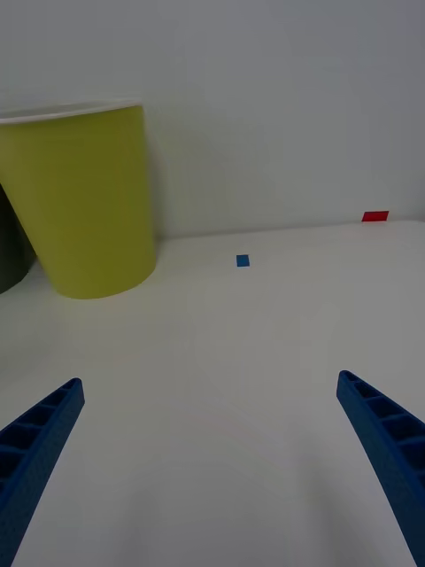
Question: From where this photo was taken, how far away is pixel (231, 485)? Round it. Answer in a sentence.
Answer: Pixel (231, 485) lies at roughly 25 centimeters from the camera.

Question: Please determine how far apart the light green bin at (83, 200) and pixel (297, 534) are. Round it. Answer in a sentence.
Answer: Measured point to point, the light green bin at (83, 200) and pixel (297, 534) are 39 centimeters apart.

